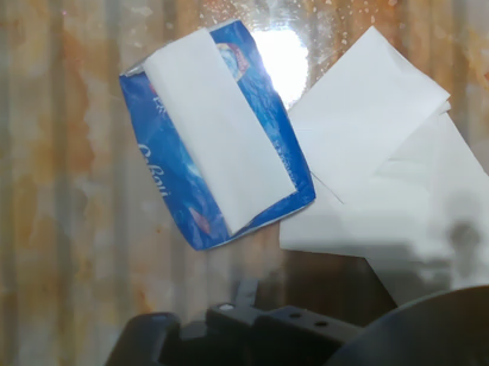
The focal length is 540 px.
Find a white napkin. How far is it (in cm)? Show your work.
Position in the image: (227, 142)
Edge pixels: (174, 42), (262, 209)
Apparent size = sqrt((262 - 174)^2 + (209 - 42)^2) = 189 px
Physical size: about 13.0 cm
Depth = focal length * physical size / apparent size = 540 * 13.0 / 189 = 37.1 cm
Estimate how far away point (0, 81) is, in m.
0.426
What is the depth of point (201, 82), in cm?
37.3
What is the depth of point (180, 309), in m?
0.429
